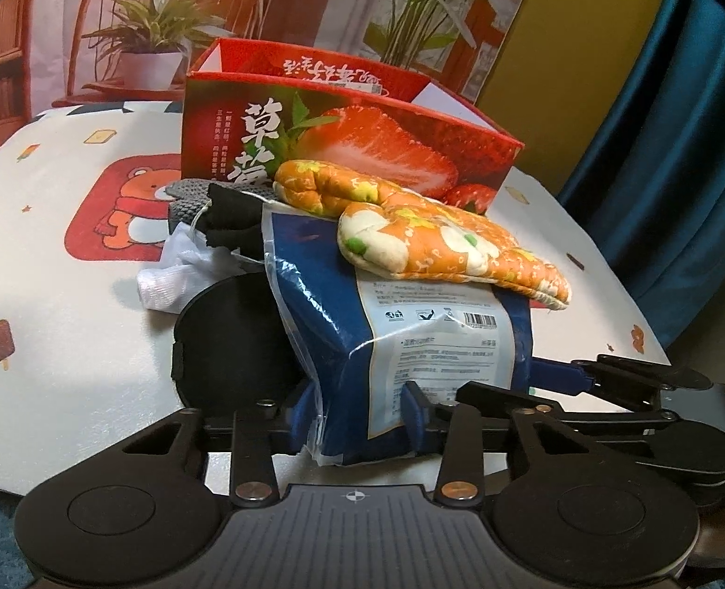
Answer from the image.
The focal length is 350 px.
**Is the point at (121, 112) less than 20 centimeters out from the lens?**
Nope.

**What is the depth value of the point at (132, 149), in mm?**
About 295 millimeters.

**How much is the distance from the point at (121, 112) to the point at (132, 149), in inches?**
About 5.7 inches.

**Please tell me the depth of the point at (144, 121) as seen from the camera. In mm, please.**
About 344 millimeters.

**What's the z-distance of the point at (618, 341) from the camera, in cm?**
About 32.9 centimeters.

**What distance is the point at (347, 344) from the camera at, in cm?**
About 12.3 centimeters.

